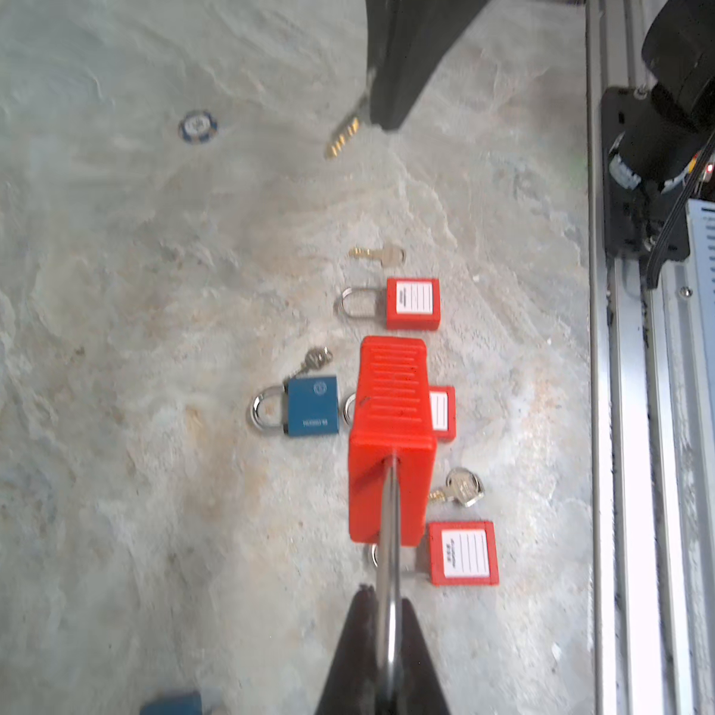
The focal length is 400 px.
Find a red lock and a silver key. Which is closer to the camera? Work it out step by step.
Red lock: at (390, 430), depth ≈ 9.1 cm
Silver key: at (390, 254), depth ≈ 37.5 cm
Compare the depths: 9.1 < 37.5
Closer to the camera: red lock
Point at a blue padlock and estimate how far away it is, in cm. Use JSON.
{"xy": [307, 395], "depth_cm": 31.3}
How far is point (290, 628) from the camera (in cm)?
27.6
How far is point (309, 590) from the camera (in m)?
0.283
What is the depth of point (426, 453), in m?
0.090
